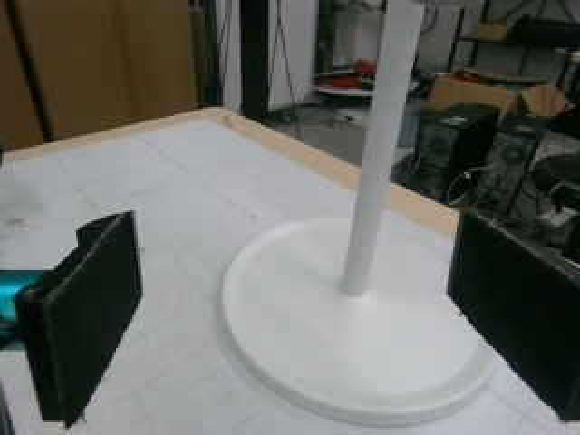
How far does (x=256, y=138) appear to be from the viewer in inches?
24.84

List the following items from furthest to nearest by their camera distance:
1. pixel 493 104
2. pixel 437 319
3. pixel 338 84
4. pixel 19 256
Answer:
pixel 338 84
pixel 493 104
pixel 19 256
pixel 437 319

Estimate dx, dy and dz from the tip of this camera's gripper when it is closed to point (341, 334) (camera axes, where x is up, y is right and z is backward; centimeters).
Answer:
(-7.1, 3.5, -15.4)

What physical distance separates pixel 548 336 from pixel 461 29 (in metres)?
3.233

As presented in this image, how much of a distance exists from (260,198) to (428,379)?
0.873 feet

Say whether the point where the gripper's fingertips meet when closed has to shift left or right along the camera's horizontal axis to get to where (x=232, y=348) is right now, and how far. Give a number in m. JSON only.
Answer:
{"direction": "left", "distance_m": 0.038}

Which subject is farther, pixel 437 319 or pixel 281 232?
pixel 281 232

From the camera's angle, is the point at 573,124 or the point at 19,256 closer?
the point at 19,256

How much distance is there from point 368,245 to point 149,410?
0.585ft

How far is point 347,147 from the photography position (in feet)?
7.759

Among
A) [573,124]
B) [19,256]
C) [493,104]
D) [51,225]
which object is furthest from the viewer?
[573,124]

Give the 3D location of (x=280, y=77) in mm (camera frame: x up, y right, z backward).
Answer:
(830, -64, -2330)

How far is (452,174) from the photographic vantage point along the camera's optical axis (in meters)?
1.601

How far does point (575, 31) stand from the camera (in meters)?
2.323

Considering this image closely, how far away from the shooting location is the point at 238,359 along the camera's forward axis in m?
0.262

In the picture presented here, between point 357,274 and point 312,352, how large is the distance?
0.071 meters

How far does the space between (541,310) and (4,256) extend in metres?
0.414

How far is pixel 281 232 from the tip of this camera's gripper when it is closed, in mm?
255

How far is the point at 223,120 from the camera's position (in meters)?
0.713

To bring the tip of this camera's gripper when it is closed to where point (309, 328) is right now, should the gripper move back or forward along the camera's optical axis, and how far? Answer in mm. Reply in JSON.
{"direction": "forward", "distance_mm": 156}

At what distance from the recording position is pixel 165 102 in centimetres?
191.1

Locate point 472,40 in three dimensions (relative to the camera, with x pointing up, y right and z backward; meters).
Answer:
(1.150, 1.175, -2.665)

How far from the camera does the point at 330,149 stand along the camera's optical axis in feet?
7.622

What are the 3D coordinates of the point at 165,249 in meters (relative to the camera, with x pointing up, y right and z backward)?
(-0.030, -0.117, -0.362)

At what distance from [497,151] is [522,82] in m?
1.053

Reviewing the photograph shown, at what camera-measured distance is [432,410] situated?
0.749ft

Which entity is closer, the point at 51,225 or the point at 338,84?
the point at 51,225
